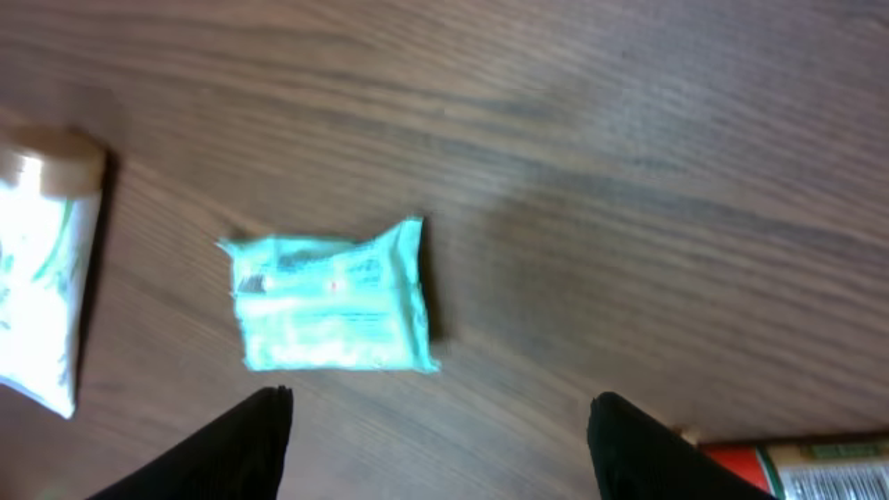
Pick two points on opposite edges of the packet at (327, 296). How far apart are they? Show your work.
True size ≈ 7.3 cm
Edge pixels: (321, 237), (335, 367)
Apparent size = √((335 - 321)² + (367 - 237)²) = 131 px
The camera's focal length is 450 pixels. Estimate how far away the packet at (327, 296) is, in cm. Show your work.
Distance = focal length · true size / apparent size = 450 · 7.3 / 131 = 25.1 cm
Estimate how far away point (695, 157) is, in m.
0.210
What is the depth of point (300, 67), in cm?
24.6
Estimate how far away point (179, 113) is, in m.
0.269
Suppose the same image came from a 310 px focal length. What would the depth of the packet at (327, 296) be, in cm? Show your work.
Distance = focal length · true size / apparent size = 310 · 7.3 / 131 = 17.3 cm
